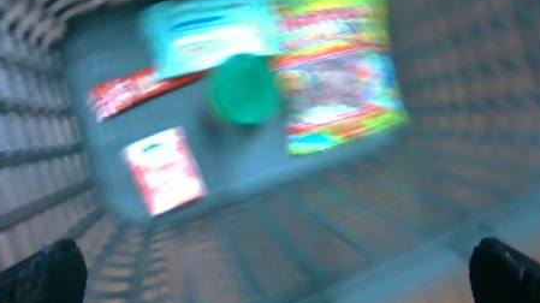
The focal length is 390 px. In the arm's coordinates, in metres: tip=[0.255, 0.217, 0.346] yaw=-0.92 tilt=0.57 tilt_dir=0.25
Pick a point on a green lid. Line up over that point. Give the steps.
Green lid: pixel (243, 85)
Going straight down, the gripper lands at: (203, 171)
Offset right in the picture ≈ 0.029 m
Offset up in the picture ≈ 0.081 m
Picture right, in the arm's axes = (cos(yaw), sin(yaw)) = (cos(-0.92), sin(-0.92)) = (0.606, -0.796)
Picture up, in the arm's axes = (-sin(yaw), cos(yaw)) = (0.796, 0.606)
Move = offset right × picture right + offset up × picture up = 0.029 × (0.606, -0.796) + 0.081 × (0.796, 0.606) = (0.082, 0.026) m
Goal = tip + move = (0.255, 0.217) + (0.082, 0.026) = (0.337, 0.243) m
Distance to move = √(0.082² + 0.026²) = 0.086 m
Already lined up (within 0.02 m)? 0.086 ≥ 0.02, so no
